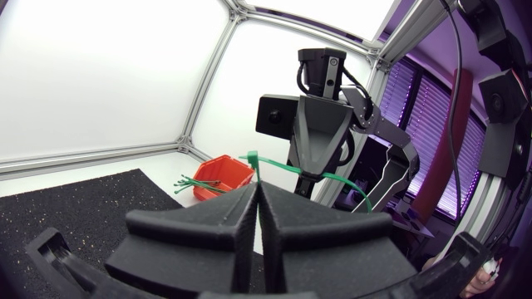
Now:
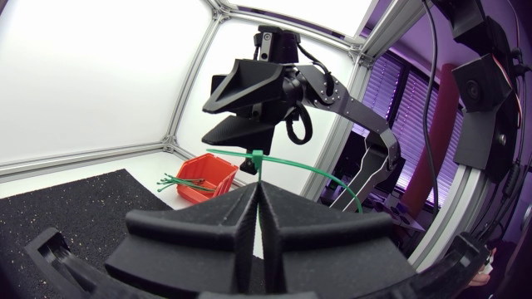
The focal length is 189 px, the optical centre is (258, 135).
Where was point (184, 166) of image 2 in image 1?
[201, 168]
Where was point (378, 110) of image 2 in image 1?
[391, 114]
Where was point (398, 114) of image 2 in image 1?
[411, 118]
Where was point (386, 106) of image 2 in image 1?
[399, 110]
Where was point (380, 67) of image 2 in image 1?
[394, 71]
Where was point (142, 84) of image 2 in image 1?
[158, 83]
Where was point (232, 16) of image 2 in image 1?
[249, 17]
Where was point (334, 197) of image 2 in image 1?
[347, 201]
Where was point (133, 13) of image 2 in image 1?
[150, 12]
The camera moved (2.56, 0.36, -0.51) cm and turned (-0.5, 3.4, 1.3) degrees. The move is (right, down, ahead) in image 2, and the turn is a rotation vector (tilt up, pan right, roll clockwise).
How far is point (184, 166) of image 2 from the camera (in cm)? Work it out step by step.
In image 1: (201, 168)
Lens distortion: small
With the camera's turn undone = (201, 168) rotated by (0.5, -3.4, -1.3) degrees = (189, 168)
Parallax in x = 189 - 184 = 5 px, too small to triangulate
Estimated depth ~ 56.6 cm
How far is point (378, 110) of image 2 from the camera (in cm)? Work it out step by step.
In image 1: (391, 114)
Lens distortion: too large to triangulate
Estimated depth ~ 223.4 cm
